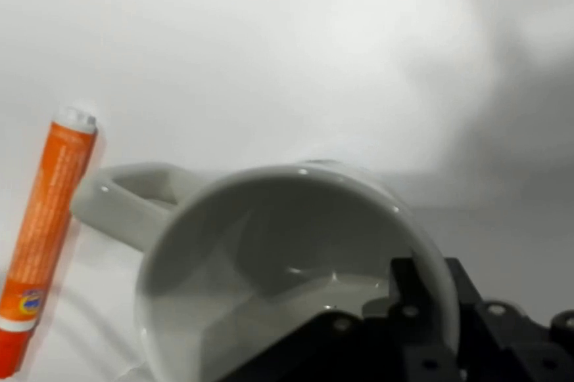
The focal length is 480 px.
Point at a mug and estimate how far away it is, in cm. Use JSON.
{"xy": [298, 230], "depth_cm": 21.5}
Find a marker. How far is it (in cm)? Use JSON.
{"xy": [43, 243], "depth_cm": 21.5}
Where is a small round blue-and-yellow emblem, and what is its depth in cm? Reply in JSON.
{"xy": [31, 301], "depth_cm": 22.1}
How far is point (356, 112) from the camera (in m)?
0.217
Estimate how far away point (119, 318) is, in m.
0.237
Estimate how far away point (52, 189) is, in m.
0.209
